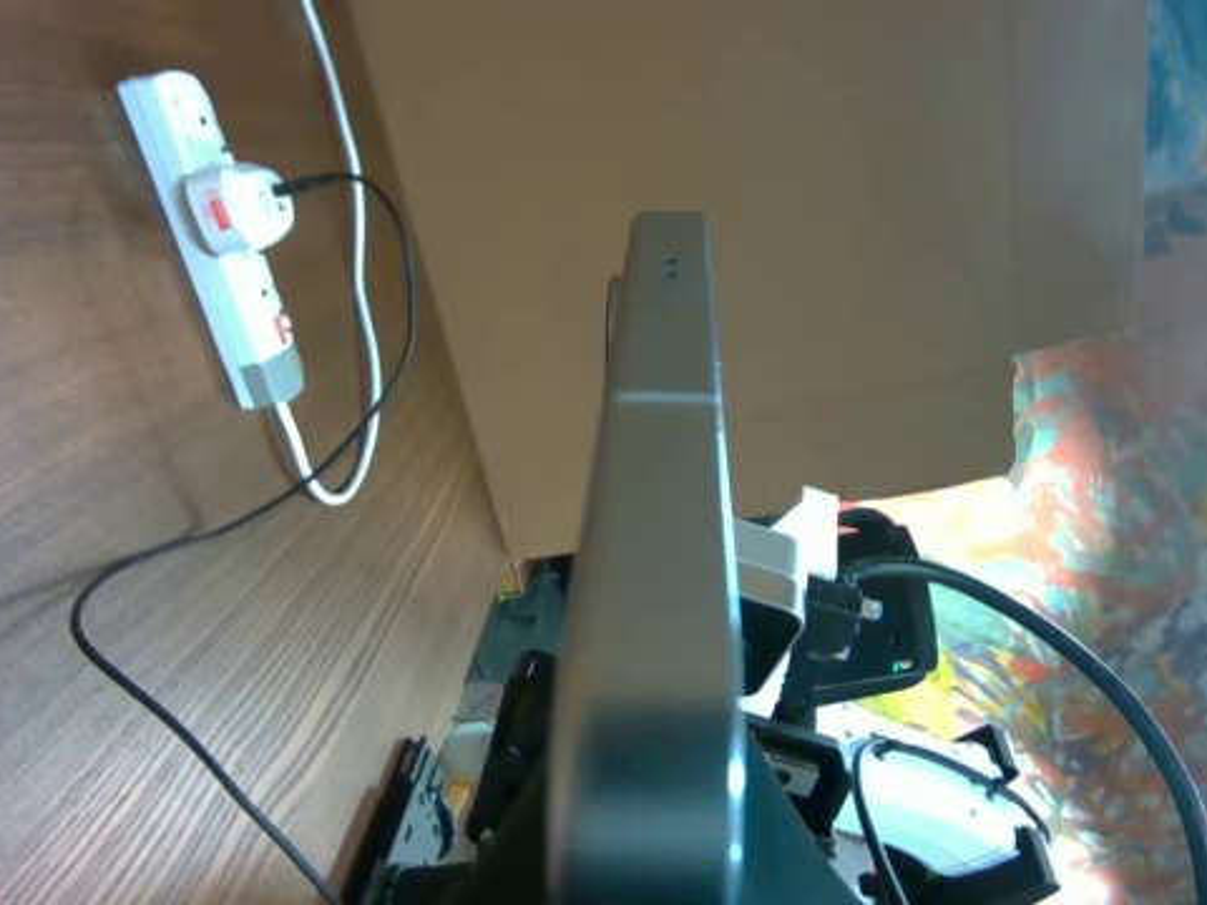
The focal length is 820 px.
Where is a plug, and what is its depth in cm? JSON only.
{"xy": [240, 209], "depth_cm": 46.6}
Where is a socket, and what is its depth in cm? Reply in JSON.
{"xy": [167, 101], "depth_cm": 45.6}
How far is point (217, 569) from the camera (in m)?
0.48
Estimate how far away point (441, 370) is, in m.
0.90
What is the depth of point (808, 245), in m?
0.89
